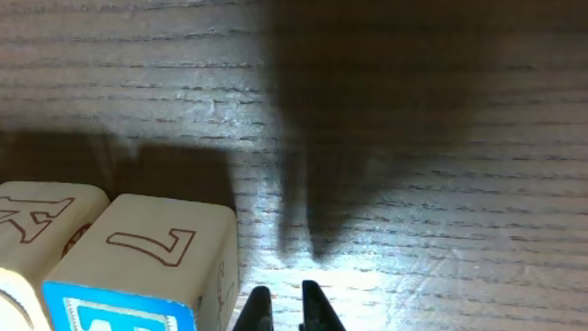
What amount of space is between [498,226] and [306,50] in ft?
0.18

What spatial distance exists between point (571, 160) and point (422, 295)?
0.04 metres

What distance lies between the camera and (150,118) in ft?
0.30

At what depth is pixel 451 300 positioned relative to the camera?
104 millimetres

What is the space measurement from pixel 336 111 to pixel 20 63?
0.07m

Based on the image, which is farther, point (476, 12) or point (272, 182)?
point (272, 182)

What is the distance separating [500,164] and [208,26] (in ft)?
0.20

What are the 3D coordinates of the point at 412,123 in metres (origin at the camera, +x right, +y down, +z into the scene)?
(0.023, -0.008, 0.085)

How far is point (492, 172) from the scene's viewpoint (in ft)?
0.28

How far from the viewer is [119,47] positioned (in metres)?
0.09

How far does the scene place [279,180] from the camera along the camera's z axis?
95 mm

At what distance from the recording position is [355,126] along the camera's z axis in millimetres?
86

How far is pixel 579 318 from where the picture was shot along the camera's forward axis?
100 millimetres

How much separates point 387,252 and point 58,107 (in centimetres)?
8.1

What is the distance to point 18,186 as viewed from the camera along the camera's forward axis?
0.339ft

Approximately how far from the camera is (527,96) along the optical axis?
79 mm

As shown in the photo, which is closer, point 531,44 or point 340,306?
point 531,44

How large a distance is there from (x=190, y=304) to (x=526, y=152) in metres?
0.07

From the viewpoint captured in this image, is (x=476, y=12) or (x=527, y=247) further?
(x=527, y=247)

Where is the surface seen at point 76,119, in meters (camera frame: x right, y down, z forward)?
(-0.049, -0.010, 0.095)

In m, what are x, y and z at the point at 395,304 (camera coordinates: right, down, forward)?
(0.025, 0.034, 0.107)
